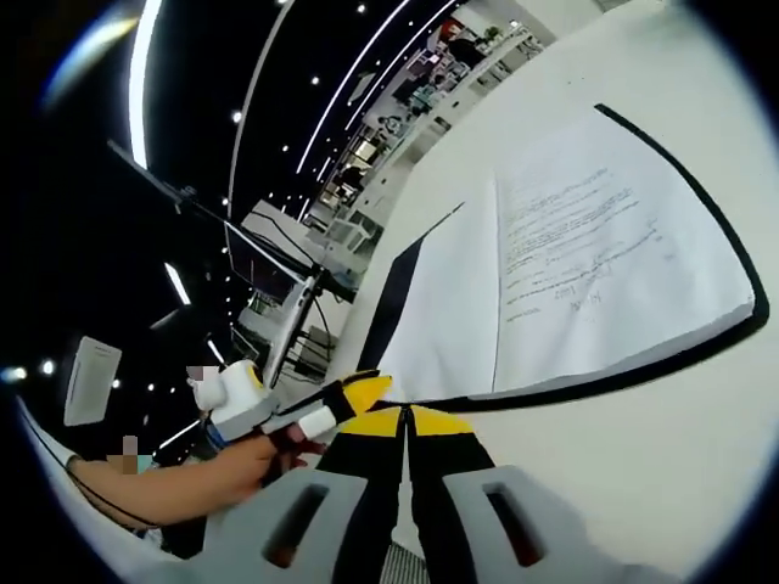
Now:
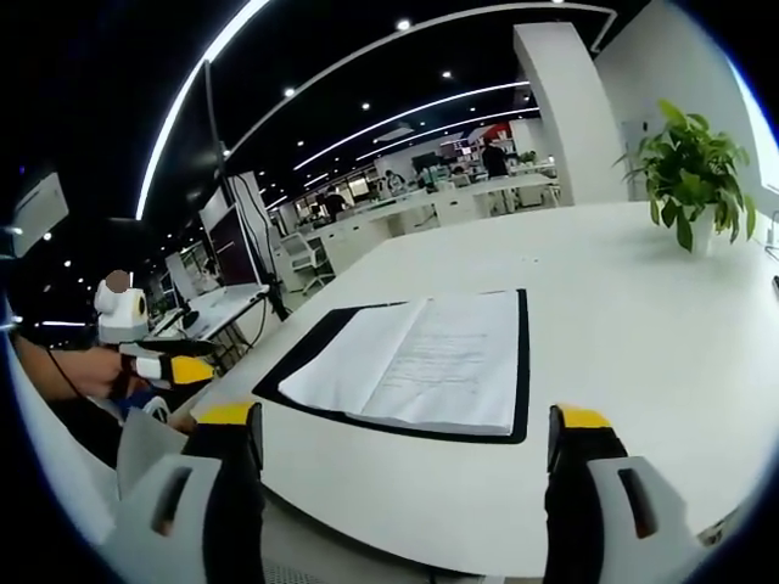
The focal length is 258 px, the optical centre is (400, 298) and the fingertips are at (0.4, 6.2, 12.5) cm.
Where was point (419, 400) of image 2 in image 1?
[584, 318]
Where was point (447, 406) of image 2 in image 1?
[641, 305]
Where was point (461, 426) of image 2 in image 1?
[685, 337]
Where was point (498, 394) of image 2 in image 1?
[708, 247]
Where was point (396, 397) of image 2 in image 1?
[540, 331]
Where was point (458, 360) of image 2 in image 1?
[600, 220]
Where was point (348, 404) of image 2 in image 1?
[468, 380]
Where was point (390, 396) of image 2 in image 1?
[528, 334]
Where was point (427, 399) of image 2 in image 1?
[598, 309]
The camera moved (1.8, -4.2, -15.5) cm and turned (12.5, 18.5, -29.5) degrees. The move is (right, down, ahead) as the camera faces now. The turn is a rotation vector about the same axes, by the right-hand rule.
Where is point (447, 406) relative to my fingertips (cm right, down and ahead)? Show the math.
Same point in image 1: (641, 305)
Lens distortion: too large to triangulate
Depth by eye ≈ 26.8 cm
Right of the camera ≈ 5.3 cm
Down from the camera ≈ 12.2 cm
Offset = (right, down, depth) - fingertips = (5.3, 12.2, 26.8) - (0.4, 6.2, 12.5) = (4.9, 6.0, 14.3) cm
Between the fingers? no
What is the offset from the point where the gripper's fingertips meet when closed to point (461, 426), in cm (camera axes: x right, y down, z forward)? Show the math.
Same point in image 1: (685, 337)
Lens distortion: too large to triangulate
Depth by eye ≈ 23.9 cm
Right of the camera ≈ 6.4 cm
Down from the camera ≈ 13.4 cm
Offset = (right, down, depth) - fingertips = (6.4, 13.4, 23.9) - (0.4, 6.2, 12.5) = (6.0, 7.2, 11.4) cm
Between the fingers? no
